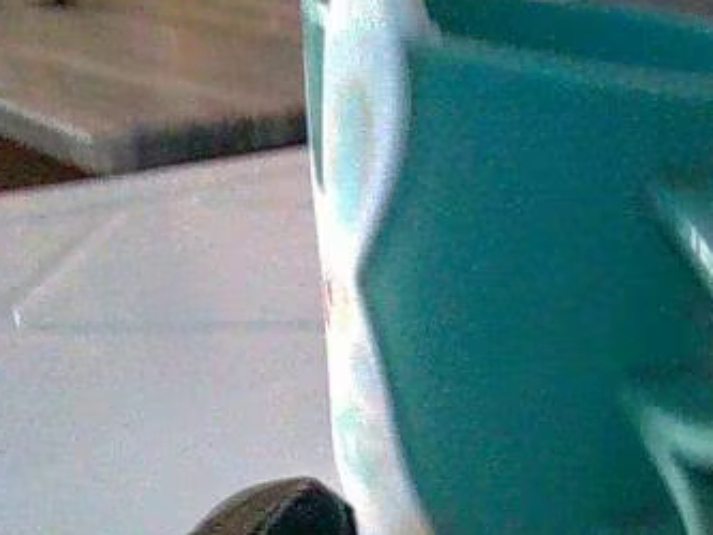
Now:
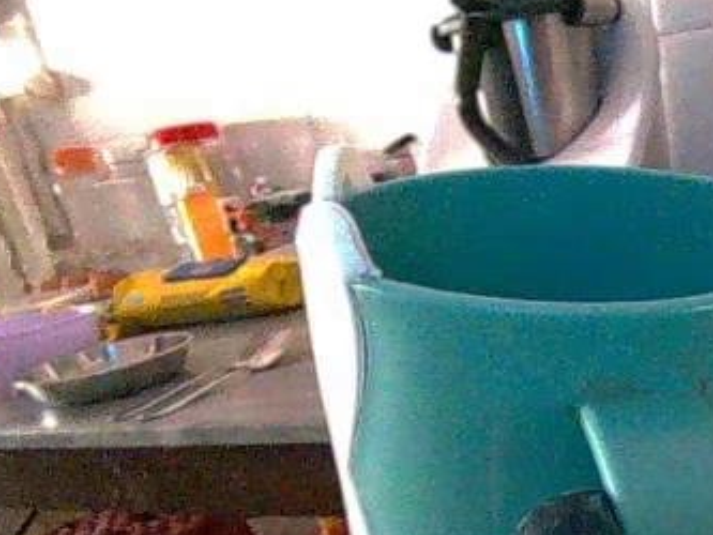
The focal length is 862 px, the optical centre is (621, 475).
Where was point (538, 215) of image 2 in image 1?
out of view
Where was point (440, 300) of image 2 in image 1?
moved
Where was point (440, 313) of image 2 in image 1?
moved
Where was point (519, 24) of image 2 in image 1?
out of view
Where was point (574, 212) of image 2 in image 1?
out of view
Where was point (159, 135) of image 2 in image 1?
out of view
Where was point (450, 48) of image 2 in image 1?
out of view
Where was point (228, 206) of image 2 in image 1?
out of view
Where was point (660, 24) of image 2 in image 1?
out of view
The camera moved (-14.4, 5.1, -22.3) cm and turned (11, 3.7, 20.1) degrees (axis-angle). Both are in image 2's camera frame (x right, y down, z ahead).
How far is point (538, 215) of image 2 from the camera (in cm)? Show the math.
Same point in image 1: out of view, so can't triangulate
Estimated depth ≈ 17.2 cm
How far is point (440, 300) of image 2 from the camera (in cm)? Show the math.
Same point in image 1: it moved, so can't triangulate
Estimated depth ≈ 9.8 cm
